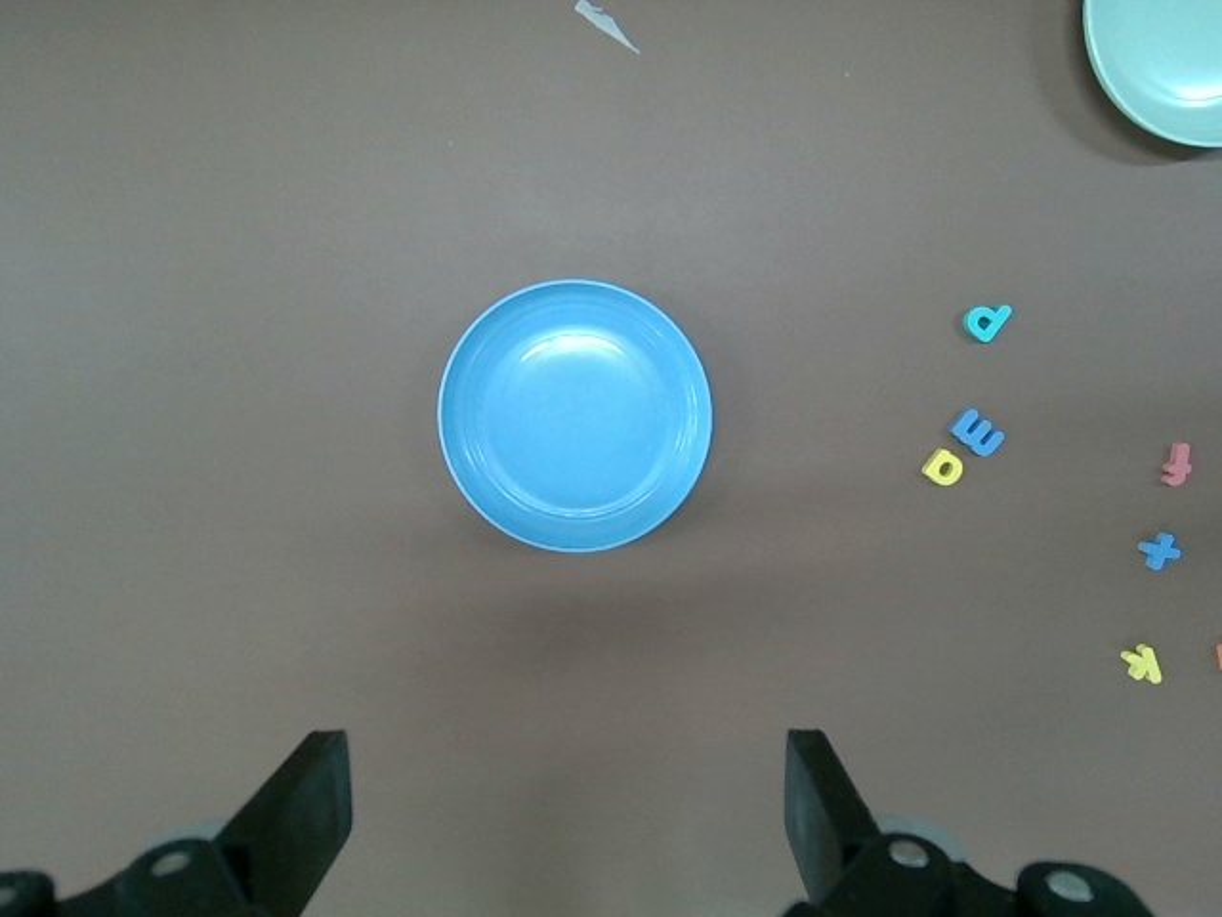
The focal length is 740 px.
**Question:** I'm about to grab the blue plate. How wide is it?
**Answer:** 0.198 m

